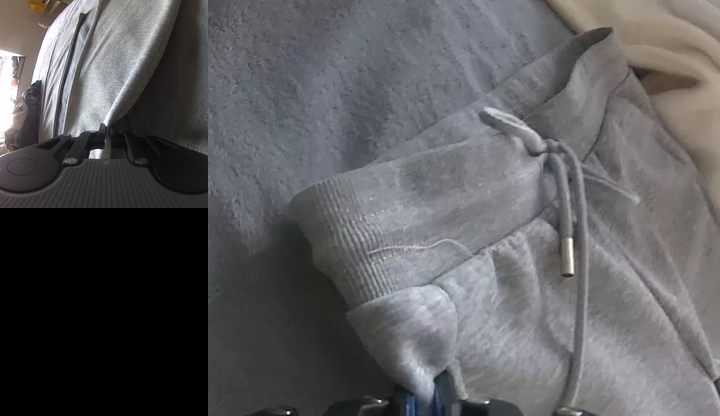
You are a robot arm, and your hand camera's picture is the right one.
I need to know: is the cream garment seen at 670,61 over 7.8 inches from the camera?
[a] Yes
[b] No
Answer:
a
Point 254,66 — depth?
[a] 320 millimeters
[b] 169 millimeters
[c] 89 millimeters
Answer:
b
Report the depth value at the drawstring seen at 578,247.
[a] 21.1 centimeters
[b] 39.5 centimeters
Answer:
a
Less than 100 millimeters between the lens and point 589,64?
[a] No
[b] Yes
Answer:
a
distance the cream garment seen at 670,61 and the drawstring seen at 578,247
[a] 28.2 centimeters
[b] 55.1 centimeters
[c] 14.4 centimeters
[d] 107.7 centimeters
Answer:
a
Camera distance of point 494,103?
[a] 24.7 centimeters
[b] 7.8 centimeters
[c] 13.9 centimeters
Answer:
a
